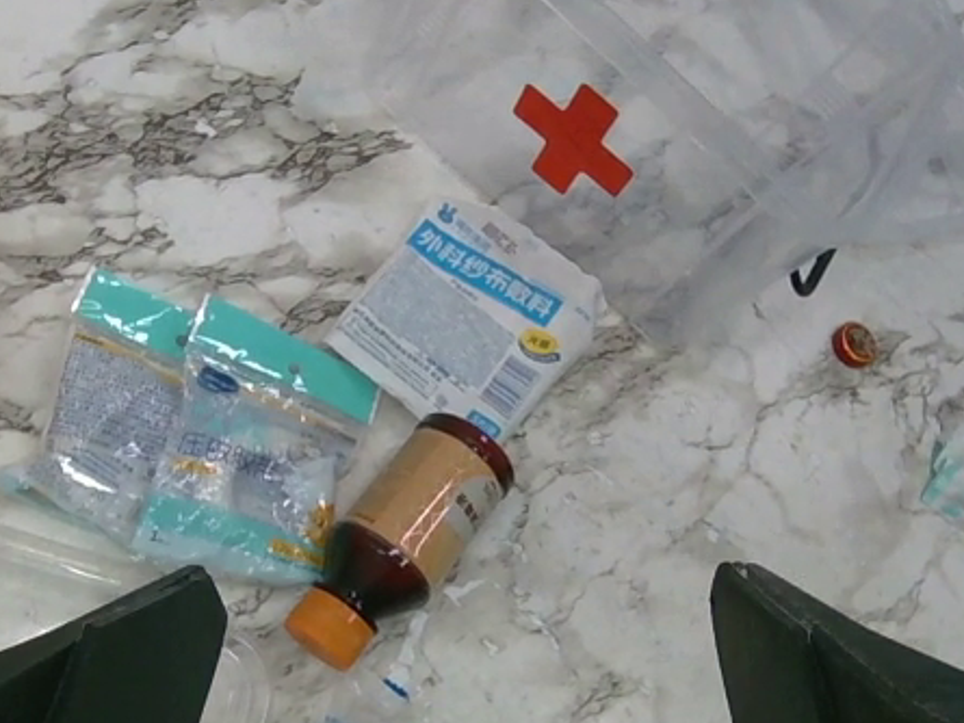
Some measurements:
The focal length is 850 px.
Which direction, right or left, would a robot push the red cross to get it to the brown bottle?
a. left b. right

a.

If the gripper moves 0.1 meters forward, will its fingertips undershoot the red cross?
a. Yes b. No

a.

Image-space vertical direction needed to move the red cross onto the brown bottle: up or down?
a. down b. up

a.

